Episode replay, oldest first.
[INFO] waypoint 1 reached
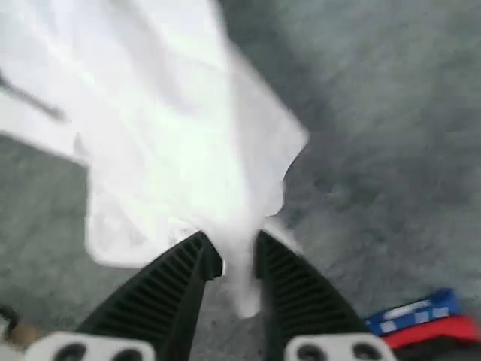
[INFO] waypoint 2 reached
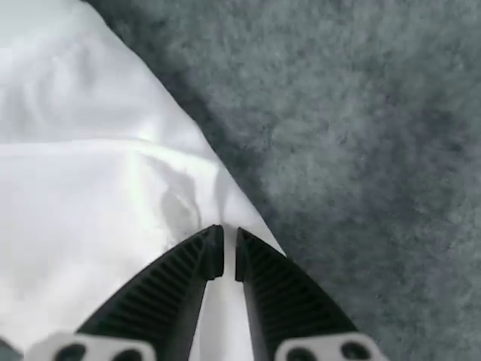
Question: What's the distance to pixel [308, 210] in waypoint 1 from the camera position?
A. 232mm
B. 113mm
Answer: A. 232mm

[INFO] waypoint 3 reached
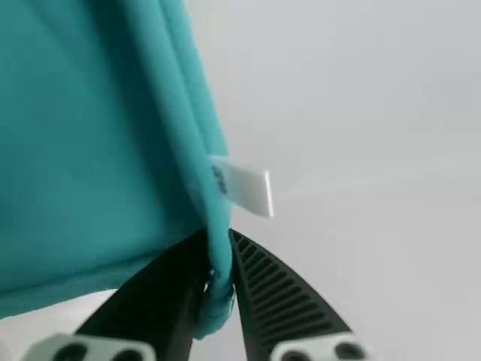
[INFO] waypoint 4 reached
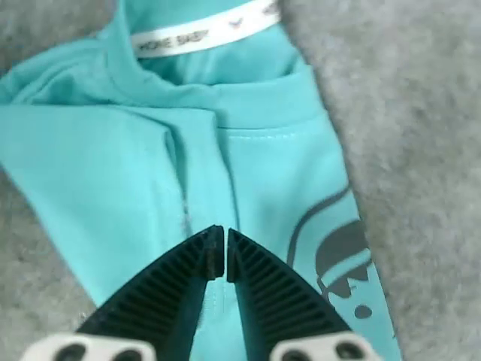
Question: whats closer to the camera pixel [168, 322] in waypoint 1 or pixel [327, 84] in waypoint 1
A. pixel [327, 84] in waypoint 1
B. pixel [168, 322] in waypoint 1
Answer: B. pixel [168, 322] in waypoint 1

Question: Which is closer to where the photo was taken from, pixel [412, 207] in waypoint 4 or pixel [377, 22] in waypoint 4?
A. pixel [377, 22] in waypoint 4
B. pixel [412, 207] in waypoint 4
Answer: A. pixel [377, 22] in waypoint 4

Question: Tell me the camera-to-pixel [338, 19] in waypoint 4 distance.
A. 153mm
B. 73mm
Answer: A. 153mm

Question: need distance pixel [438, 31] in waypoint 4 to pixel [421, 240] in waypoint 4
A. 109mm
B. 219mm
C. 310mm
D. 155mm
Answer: A. 109mm

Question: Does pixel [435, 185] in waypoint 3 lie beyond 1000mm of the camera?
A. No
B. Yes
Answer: A. No

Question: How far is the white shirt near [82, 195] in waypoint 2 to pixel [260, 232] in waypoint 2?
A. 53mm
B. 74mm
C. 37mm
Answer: B. 74mm

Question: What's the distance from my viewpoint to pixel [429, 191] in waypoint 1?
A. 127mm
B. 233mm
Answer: B. 233mm

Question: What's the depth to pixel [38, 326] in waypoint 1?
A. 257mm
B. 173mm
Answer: A. 257mm

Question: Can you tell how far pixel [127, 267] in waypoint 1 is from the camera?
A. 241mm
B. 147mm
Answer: A. 241mm

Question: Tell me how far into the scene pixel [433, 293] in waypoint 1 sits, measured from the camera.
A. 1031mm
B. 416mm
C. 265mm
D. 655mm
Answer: C. 265mm

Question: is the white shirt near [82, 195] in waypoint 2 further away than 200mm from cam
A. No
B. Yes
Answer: A. No

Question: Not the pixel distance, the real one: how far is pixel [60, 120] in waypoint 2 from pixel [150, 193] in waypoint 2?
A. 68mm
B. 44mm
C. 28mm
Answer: B. 44mm

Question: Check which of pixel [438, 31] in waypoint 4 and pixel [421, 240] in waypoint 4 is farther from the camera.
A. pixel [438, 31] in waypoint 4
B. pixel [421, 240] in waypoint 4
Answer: B. pixel [421, 240] in waypoint 4

